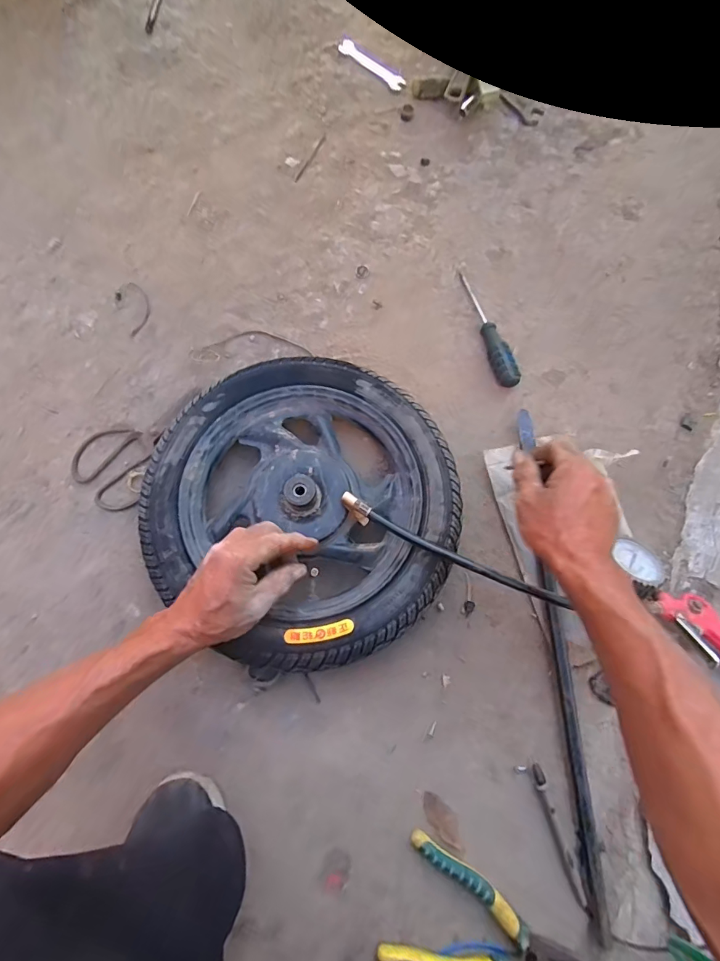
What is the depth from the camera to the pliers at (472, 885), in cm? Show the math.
Edges: (375, 959), (580, 959)
Actual size across the view ≈ 19.8 cm
Size in the image = 580 - 375 = 205 px
Focal length ≈ 440 px
Depth = focal length · actual size / size in the image = 440 · 19.8 / 205 = 42.5 cm
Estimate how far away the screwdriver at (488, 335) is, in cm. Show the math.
Edges: (462, 273), (510, 388)
Actual size across the view ≈ 17.1 cm
Size in the image = √((510 - 462)² + (388 - 273)²) = 125 px
Depth = focal length · actual size / size in the image = 440 · 17.1 / 125 = 60.2 cm
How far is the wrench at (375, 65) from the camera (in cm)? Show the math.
Edges: (339, 42), (404, 88)
Actual size across the view ≈ 14.1 cm
Size in the image = √((404 - 339)² + (88 - 42)²) = 80 px
Depth = focal length · actual size / size in the image = 440 · 14.1 / 80 = 77.5 cm
